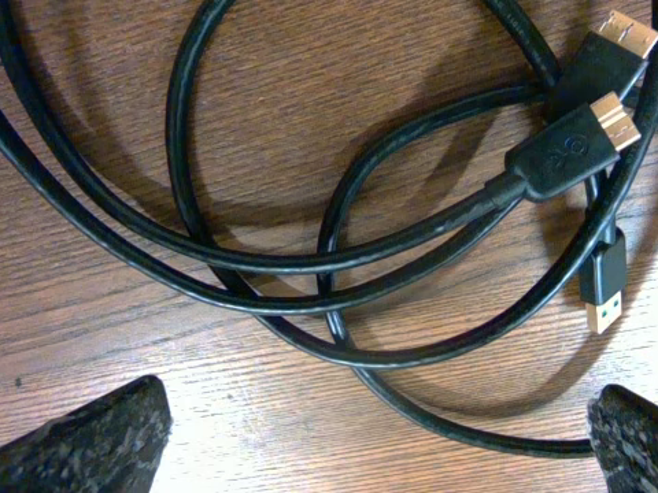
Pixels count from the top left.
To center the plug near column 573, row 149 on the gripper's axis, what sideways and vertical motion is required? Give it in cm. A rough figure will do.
It's 4 centimeters to the right and 5 centimeters up.
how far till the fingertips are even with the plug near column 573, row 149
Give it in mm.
Approx. 29 millimeters.
